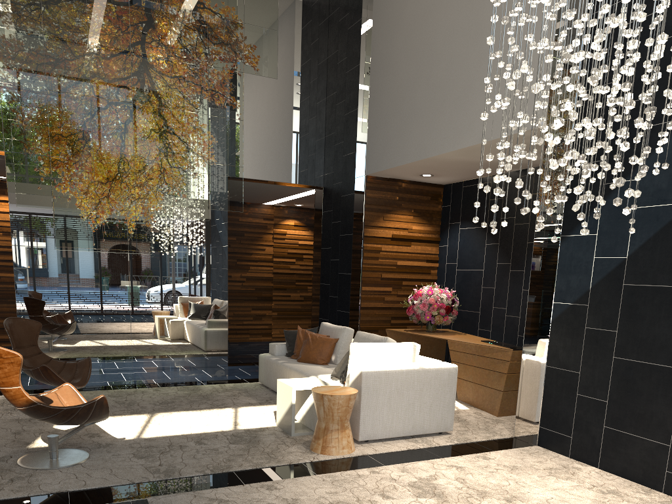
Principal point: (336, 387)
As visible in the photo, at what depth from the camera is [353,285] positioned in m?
8.18

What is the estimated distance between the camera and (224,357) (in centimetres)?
873

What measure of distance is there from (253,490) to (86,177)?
15.8 feet

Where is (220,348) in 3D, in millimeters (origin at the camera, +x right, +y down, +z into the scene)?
(-1764, -600, 8669)

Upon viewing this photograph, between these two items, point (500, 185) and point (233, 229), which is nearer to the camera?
point (500, 185)

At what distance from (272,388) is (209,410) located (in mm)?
1180

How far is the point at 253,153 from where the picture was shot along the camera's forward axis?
27.3 ft

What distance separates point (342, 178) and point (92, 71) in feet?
11.4

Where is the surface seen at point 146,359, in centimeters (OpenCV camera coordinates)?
(-275, -42, 821)

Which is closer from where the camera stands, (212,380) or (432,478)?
(432,478)

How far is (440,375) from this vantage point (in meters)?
5.21

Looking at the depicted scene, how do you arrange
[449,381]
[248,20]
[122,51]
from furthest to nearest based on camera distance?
1. [248,20]
2. [122,51]
3. [449,381]

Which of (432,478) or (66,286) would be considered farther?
(66,286)

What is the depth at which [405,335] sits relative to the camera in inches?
317

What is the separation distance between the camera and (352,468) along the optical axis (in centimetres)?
440

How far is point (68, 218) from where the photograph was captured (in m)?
6.62

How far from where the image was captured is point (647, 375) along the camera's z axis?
164 inches

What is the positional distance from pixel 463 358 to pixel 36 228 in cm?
568

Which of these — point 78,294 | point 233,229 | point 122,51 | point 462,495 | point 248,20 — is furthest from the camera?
point 233,229

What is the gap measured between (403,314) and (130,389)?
3.95 m

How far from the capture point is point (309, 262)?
39.8 feet

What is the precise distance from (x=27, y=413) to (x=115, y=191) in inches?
148

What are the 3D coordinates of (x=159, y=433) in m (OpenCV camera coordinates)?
(-1.59, 0.41, 5.09)
